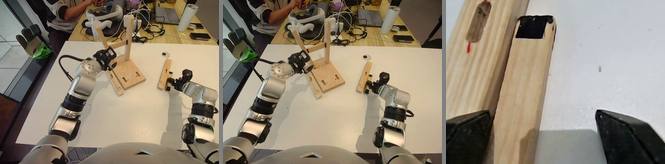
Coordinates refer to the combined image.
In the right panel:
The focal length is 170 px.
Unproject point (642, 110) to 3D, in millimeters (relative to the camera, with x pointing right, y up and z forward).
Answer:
(47, -16, 95)

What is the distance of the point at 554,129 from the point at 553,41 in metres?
0.059

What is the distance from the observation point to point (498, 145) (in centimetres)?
8.4

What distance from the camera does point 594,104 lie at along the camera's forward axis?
9.9 cm

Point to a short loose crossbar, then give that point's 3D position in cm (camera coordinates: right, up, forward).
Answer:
[523, 105], at (-1.8, -1.3, 9.1)

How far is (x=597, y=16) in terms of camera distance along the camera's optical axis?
0.122 metres

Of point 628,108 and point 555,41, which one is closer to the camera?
point 628,108

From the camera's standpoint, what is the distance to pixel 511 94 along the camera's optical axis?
3.74 inches

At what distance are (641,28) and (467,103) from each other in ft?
0.372

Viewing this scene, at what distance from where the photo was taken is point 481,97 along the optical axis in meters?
0.091

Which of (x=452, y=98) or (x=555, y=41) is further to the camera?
(x=555, y=41)

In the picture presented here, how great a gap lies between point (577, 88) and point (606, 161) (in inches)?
1.72

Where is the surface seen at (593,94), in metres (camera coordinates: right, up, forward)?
(0.023, -0.007, 0.102)

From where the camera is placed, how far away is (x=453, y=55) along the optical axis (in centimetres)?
10.6

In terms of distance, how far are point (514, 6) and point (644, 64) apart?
8.7 centimetres

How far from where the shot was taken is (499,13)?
11.2 centimetres

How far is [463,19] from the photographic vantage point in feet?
0.379
